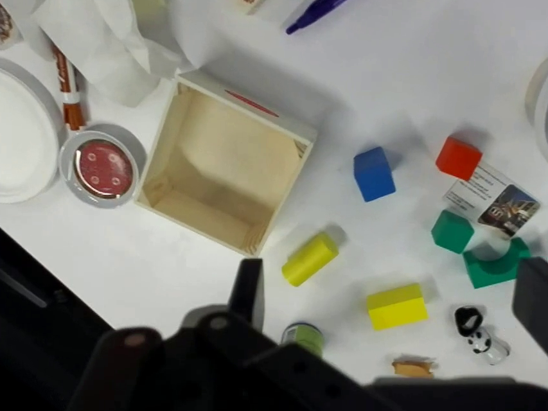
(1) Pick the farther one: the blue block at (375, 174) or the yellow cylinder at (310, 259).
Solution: the yellow cylinder
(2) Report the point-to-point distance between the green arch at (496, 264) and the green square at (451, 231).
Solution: approximately 0.072 metres
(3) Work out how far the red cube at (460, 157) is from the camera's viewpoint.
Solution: approximately 0.425 metres
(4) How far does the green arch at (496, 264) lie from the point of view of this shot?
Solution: approximately 0.476 metres
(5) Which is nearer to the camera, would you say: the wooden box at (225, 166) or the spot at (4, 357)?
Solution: the wooden box at (225, 166)
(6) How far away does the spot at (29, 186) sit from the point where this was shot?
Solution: approximately 0.542 metres
